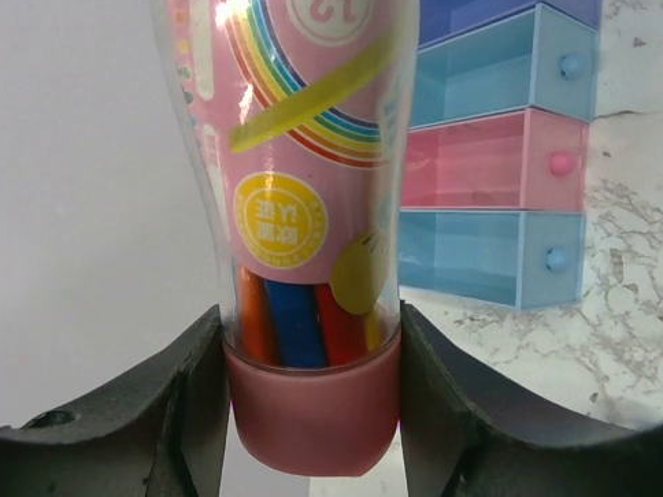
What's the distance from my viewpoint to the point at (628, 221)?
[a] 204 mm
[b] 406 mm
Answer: b
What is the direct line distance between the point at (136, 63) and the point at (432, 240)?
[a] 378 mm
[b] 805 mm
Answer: a
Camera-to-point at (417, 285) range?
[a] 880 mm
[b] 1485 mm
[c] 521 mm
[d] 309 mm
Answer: c
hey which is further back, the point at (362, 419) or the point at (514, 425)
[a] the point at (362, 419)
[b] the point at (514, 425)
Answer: a
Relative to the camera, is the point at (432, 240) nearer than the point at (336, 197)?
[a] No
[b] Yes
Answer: a
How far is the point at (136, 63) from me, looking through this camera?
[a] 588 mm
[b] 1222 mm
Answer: a
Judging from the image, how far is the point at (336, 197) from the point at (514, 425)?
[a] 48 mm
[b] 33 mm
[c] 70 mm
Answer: a
